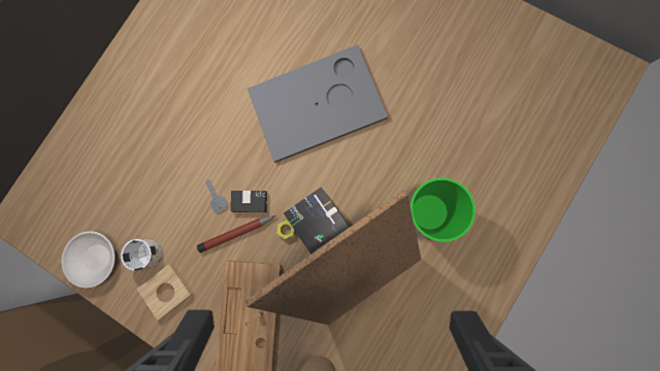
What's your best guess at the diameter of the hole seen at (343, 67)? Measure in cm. about 3.3 cm
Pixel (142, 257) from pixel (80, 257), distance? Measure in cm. about 10.3 cm
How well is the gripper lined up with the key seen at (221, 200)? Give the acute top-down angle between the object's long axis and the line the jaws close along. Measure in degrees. about 62°
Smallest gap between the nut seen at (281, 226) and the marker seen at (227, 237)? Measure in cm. about 1.3 cm
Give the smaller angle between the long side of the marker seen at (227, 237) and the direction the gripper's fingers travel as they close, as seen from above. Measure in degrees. about 23°
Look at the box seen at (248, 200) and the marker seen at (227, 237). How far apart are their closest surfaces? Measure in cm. about 0.7 cm
